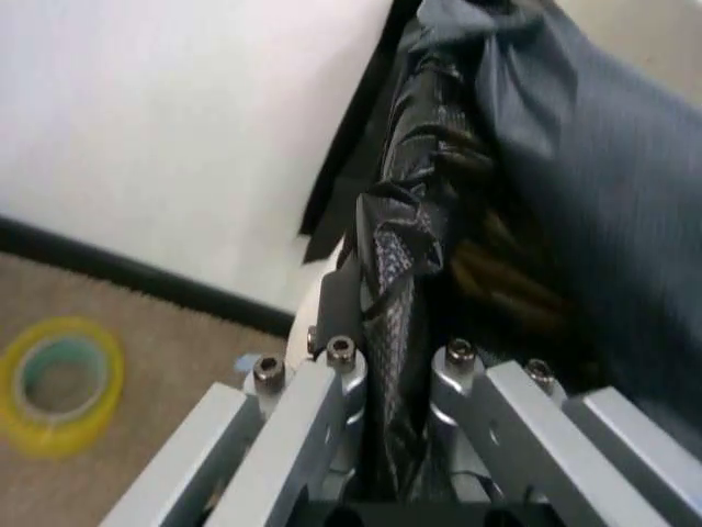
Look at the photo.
Q: Does pixel [80, 137] appear deeper in the image than the crinkly garbage bag at pixel [527, 153]? True or false?
A: True
Q: Guess how far the yellow tape roll at pixel [60, 384] is from the lens. Use centimeters. Leave out the unit.
A: 44.4
Q: In this picture, how far from the camera is pixel [328, 184] (centimeters)? Leave out the unit.
A: 44.6
Q: Next: pixel [645, 27] or pixel [52, 27], which is closer to the camera?
A: pixel [52, 27]
